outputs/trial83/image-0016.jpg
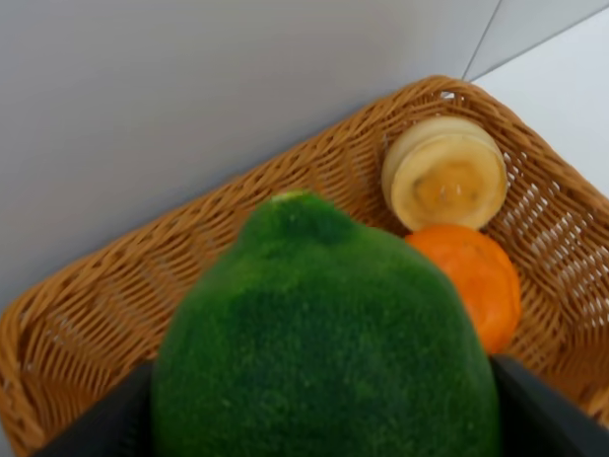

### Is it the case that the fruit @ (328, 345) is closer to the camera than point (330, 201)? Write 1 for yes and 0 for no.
1

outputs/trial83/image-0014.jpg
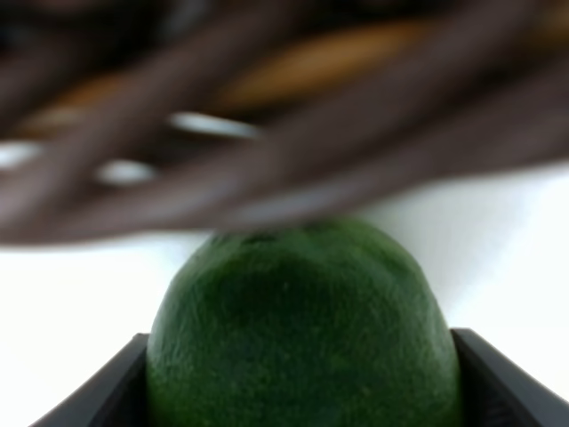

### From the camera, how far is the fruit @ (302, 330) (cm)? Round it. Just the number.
8

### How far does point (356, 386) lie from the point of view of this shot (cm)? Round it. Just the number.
8

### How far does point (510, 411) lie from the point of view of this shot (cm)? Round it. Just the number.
9

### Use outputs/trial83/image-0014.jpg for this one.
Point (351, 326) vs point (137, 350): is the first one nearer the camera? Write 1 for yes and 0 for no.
1

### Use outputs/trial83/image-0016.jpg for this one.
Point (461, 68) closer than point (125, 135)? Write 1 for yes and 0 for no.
0

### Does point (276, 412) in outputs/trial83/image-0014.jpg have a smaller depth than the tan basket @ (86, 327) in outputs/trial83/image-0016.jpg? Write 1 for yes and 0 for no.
1

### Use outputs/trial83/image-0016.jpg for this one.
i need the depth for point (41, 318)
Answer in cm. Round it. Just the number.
28

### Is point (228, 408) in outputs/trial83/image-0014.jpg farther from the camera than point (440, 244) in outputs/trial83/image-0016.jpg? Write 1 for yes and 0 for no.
0

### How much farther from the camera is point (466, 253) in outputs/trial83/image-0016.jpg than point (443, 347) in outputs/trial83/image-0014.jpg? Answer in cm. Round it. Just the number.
20

